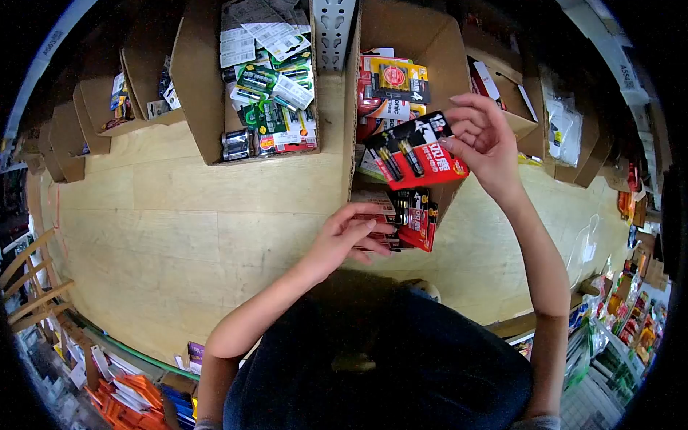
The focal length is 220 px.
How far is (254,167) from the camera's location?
430 millimetres

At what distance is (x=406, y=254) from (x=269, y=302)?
0.33 meters

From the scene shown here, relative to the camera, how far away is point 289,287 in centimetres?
24.6

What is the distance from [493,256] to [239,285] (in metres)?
0.69

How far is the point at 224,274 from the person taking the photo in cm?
45.8

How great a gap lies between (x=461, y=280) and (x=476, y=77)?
510mm

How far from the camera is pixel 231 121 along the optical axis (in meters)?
0.40

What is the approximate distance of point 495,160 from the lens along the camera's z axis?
0.18 meters

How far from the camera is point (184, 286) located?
0.46m

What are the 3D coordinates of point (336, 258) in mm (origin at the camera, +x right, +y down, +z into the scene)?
(-9, 49, 250)

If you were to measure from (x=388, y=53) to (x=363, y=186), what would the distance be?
0.28 m

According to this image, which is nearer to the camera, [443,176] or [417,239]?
[443,176]

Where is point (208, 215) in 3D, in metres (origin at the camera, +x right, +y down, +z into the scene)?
(-0.303, -0.002, 0.438)

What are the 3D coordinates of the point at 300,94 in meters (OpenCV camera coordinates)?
(-0.078, -0.224, 0.366)

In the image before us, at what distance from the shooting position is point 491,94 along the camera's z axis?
1.011ft

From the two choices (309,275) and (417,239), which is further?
(417,239)

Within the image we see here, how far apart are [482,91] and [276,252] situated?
557 mm

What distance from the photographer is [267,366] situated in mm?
460

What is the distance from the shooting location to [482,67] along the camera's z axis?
313 millimetres

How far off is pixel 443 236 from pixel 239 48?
605 millimetres
